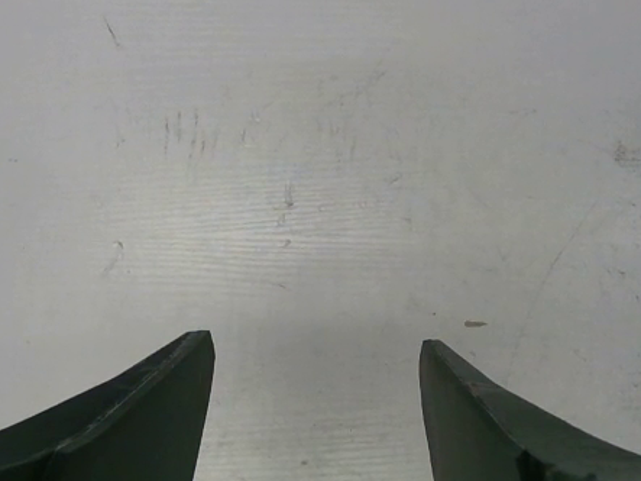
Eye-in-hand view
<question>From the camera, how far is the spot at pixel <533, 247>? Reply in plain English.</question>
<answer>It's 32.1 cm away.</answer>
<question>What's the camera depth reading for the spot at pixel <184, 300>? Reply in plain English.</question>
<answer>It's 31.5 cm away.</answer>
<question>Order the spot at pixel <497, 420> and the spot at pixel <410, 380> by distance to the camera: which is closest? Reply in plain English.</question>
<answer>The spot at pixel <497, 420> is nearer.</answer>
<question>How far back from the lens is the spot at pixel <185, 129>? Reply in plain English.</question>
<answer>Roughly 32.0 cm from the viewpoint.</answer>
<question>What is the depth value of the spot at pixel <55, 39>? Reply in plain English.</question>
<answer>I'd say 32.1 cm.</answer>
